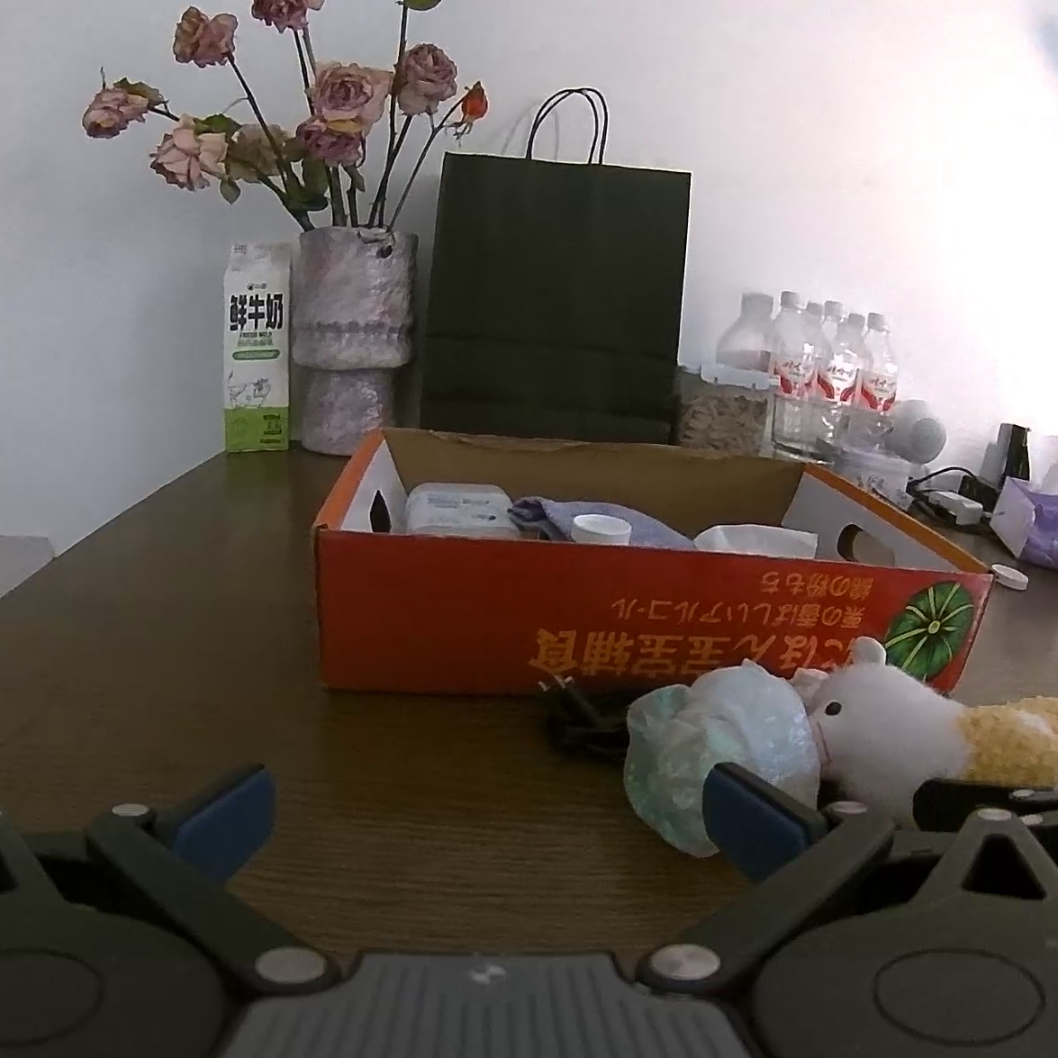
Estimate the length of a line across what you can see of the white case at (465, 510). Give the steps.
Real size ≈ 6.0 cm
Edges: (405, 508), (509, 512)
Apparent size = √((509 − 405)² + (512 − 508)²) = 104 px
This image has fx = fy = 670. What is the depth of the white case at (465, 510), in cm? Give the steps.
Distance from the camera = focal length × real size / apparent size = 670 × 6.0 / 104 = 38.7 cm
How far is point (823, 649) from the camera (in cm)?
28.3
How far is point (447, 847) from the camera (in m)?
0.21
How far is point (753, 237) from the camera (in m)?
0.67
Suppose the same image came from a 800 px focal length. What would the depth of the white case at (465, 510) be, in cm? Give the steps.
Distance from the camera = focal length × real size / apparent size = 800 × 6.0 / 104 = 46.2 cm
